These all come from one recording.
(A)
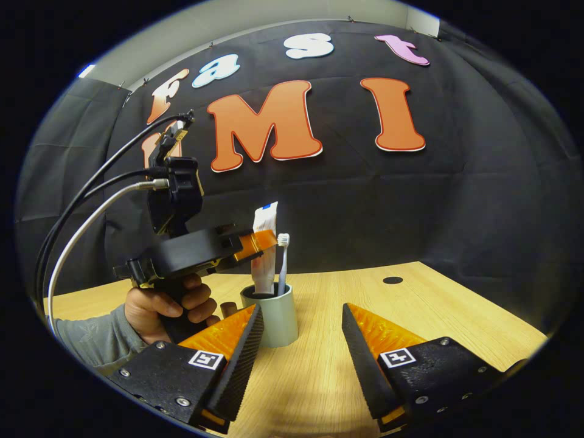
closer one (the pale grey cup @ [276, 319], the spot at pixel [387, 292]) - the pale grey cup @ [276, 319]
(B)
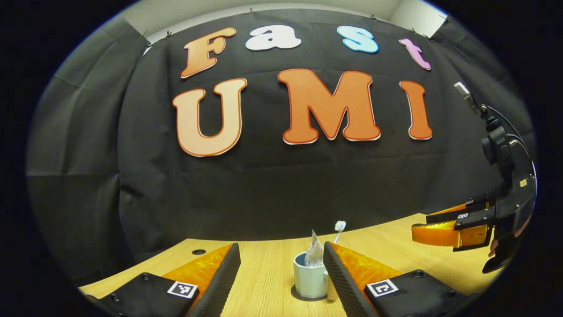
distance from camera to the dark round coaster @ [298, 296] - 9 inches
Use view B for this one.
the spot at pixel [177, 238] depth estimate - 22 inches
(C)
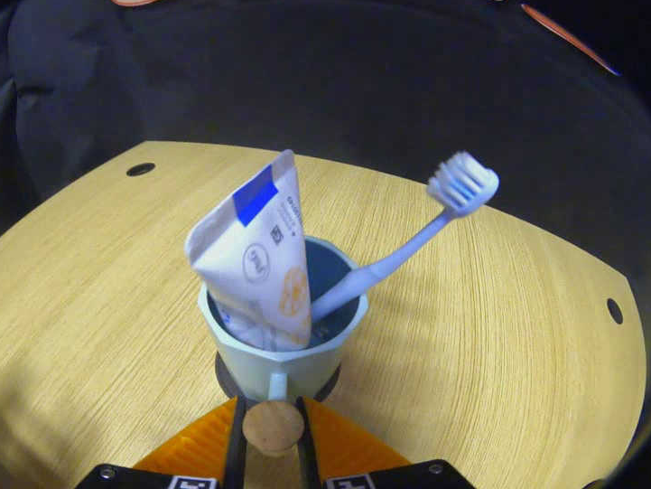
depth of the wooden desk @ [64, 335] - 8 inches
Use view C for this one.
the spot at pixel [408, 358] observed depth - 9 inches
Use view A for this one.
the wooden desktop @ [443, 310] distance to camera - 9 inches
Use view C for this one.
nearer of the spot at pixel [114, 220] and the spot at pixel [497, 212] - the spot at pixel [114, 220]
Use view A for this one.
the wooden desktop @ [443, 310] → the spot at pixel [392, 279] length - 8 inches
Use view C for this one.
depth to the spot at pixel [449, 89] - 12 inches
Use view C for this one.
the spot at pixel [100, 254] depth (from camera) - 12 inches
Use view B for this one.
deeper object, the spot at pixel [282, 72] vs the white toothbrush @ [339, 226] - the spot at pixel [282, 72]
